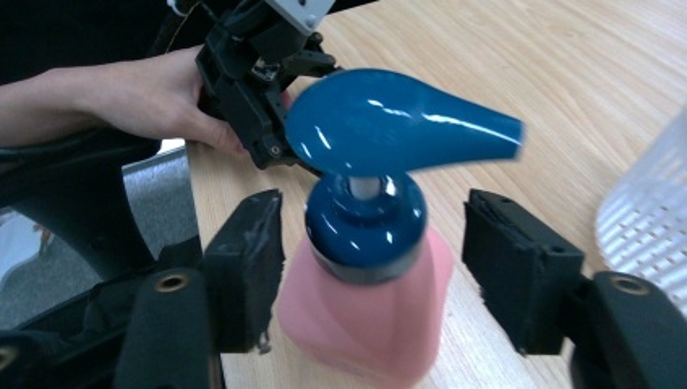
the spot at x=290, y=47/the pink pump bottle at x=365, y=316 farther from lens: spot at x=290, y=47
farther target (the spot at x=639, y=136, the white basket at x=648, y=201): spot at x=639, y=136
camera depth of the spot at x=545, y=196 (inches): 10
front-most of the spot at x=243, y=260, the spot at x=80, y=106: spot at x=243, y=260
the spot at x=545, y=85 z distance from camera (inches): 13
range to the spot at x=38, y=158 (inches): 10
